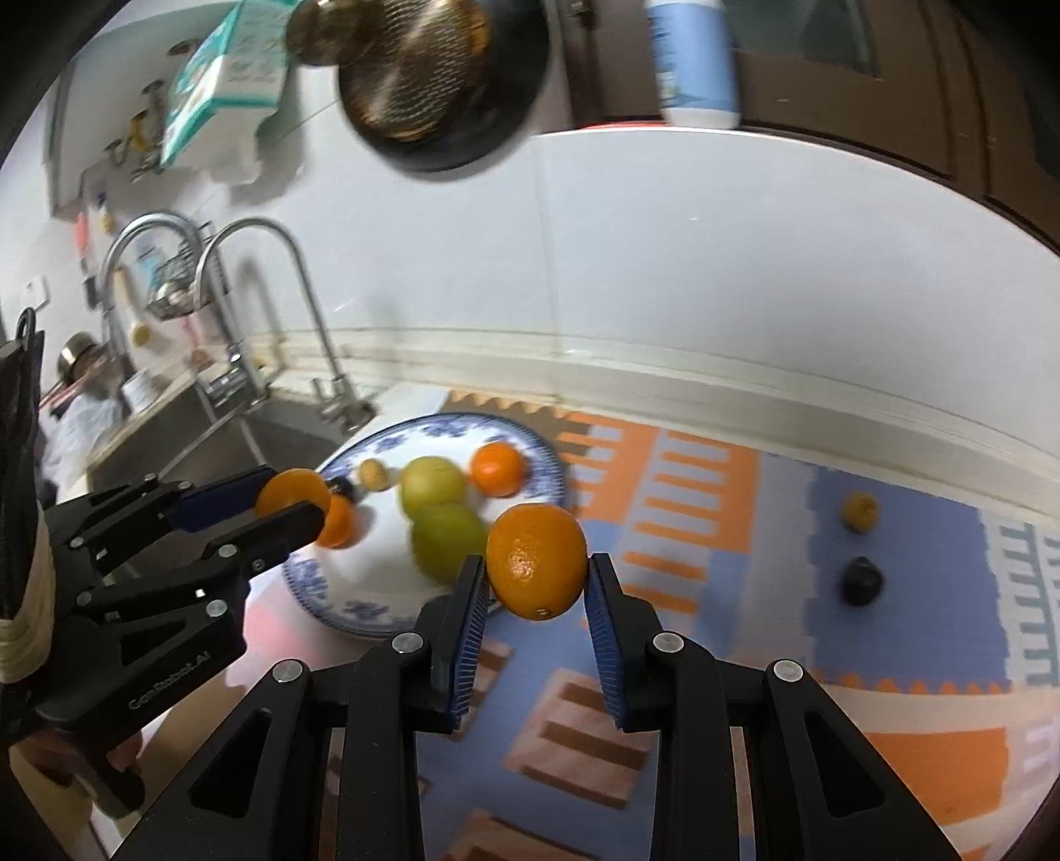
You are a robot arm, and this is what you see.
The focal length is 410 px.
Query: A puck slides from the blue-patterned plate seen at (366,590) horizontally toward the right border of the image. Will it go over the image's central vertical line?
Result: yes
Query: Suppose a fan blew on the blue-patterned plate seen at (366,590) from the side that faces the centre of the picture. Which way would it get pushed, right or left?
Result: left
